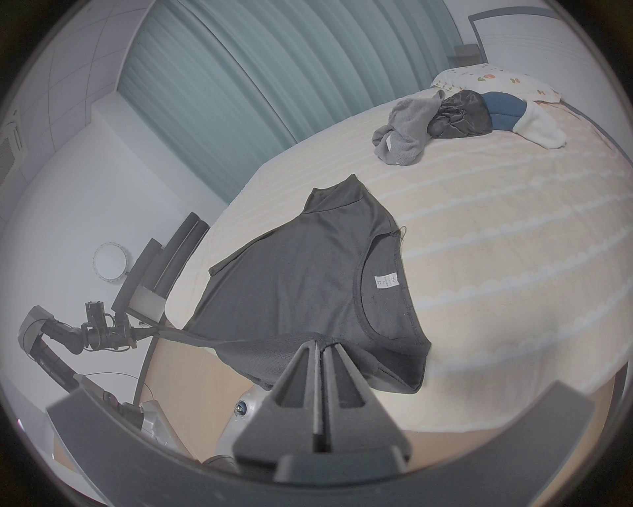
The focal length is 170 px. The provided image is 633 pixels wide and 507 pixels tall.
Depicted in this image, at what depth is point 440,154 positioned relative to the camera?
1.025ft

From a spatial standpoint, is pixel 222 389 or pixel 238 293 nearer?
pixel 238 293

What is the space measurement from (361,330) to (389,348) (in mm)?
43

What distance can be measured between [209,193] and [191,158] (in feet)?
1.98

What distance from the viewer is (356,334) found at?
20.4 cm

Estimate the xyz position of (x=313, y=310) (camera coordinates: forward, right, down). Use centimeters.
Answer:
(26.0, -0.3, 8.9)

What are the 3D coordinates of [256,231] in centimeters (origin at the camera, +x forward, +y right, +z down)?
(57.6, -20.9, -7.8)

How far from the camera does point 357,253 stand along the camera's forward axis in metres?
0.28

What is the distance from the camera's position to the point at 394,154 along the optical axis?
35.6 centimetres

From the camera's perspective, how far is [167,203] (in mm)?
1777

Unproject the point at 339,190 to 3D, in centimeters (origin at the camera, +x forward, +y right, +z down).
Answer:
(39.6, 5.8, -15.3)

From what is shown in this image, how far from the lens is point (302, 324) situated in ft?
0.83

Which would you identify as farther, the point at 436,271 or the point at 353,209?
the point at 353,209

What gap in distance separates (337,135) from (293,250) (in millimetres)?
841

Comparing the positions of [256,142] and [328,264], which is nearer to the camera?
[328,264]

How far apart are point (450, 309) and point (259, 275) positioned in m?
0.37

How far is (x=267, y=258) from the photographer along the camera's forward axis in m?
0.42

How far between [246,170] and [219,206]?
878mm

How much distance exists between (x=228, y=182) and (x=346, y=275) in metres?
2.55

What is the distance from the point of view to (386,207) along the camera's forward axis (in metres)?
0.31

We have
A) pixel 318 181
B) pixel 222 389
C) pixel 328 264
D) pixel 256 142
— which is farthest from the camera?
pixel 256 142

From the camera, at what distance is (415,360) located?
0.14m

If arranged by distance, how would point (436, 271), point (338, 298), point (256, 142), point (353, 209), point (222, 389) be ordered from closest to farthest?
point (436, 271) < point (338, 298) < point (353, 209) < point (222, 389) < point (256, 142)
